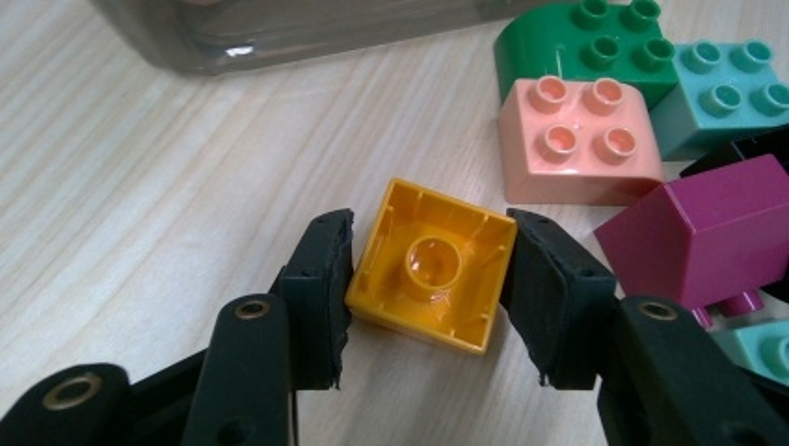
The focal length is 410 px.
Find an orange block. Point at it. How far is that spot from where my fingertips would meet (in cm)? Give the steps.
Where the fingertips would meet: at (428, 249), depth ≈ 11.4 cm
Orange block: at (417, 300), depth ≈ 9.1 cm
Ahead = object depth − fingertip depth = 9.1 − 11.4 = -2.3 cm
Right of the fingertips ≈ -0.4 cm
Down from the fingertips ≈ 1.0 cm
Straight-line distance = √(ahead² + right² + down²) = √((-2.3)² + (-0.4)² + 1.0²) = 2.5 cm
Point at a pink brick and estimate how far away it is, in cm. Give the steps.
Location: (575, 136)
Opposite edges: (501, 140), (654, 140)
Size in pixels = 654 − 501 = 153 px
Physical size ≈ 4.3 cm
Depth = focal length × physical size / size in pixels = 410 × 4.3 / 153 = 11.5 cm
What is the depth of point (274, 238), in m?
0.117
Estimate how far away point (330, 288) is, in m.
0.073
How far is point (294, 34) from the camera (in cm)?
13.0
